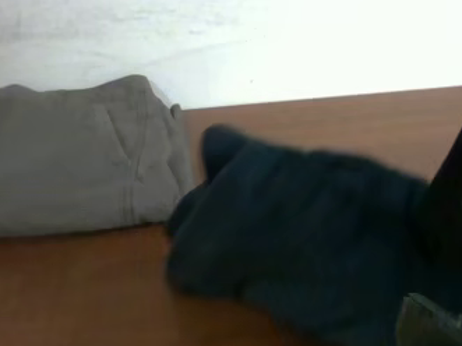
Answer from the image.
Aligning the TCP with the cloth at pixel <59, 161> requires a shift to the left.
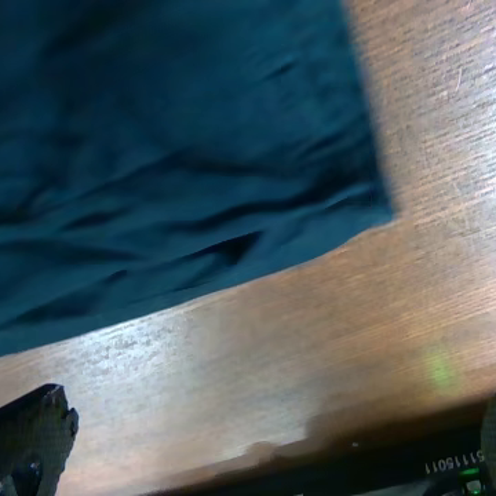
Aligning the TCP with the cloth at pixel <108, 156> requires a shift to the left.
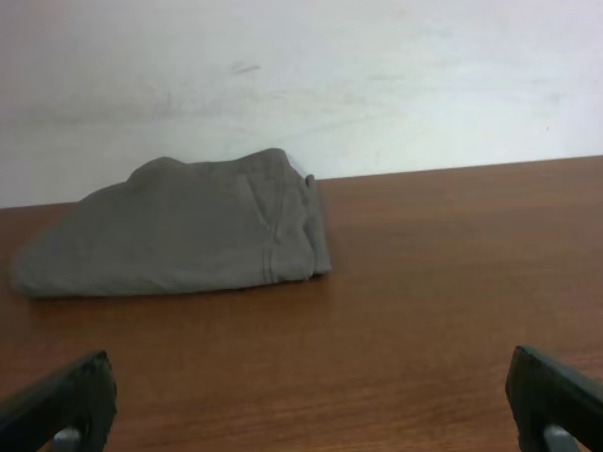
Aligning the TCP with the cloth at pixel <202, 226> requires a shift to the left.
